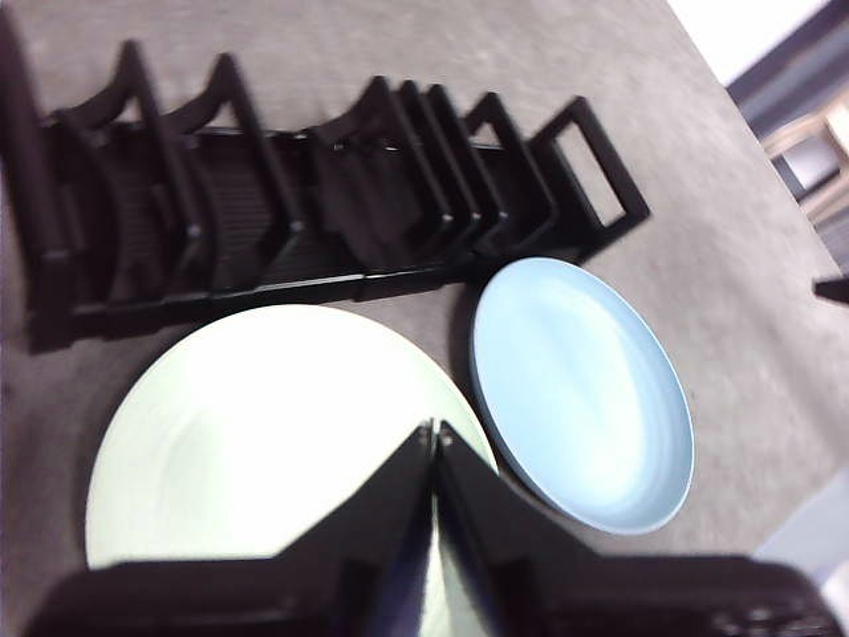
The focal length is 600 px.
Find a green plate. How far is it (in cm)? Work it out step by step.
Location: (267, 425)
Opposite edges: (88, 498), (436, 365)
Apparent size = sqrt((436 - 88)^2 + (498 - 365)^2) = 373 px
Actual size: about 18.3 cm
Depth = focal length * actual size / apparent size = 600 * 18.3 / 373 = 29.4 cm
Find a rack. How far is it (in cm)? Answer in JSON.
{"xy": [307, 199], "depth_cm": 38.0}
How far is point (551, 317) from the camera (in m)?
0.459
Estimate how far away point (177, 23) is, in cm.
39.5
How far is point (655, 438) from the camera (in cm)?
45.1
